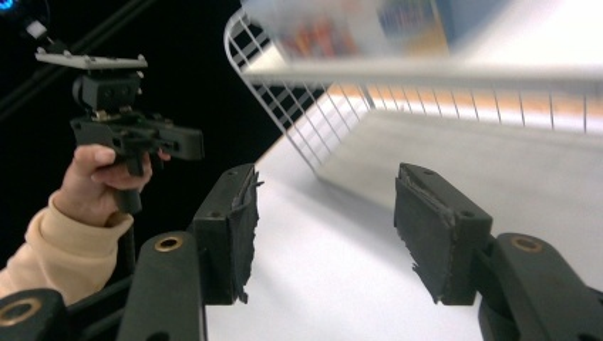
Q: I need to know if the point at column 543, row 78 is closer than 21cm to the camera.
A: yes
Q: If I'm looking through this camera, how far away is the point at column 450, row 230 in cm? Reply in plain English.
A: I'd say 7.1cm.
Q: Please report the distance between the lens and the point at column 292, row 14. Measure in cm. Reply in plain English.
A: Maybe 21.9cm.
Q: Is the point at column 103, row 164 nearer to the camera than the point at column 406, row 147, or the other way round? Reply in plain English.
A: Should be the point at column 103, row 164.
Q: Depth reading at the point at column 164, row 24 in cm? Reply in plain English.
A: That's 100.9cm.
